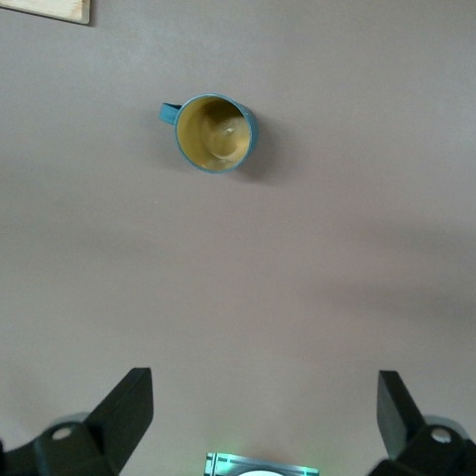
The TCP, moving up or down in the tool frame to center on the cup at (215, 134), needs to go 6.1 in up.
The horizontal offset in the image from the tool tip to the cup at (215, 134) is 3.4 in left.
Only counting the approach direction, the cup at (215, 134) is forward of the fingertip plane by 13.8 in.
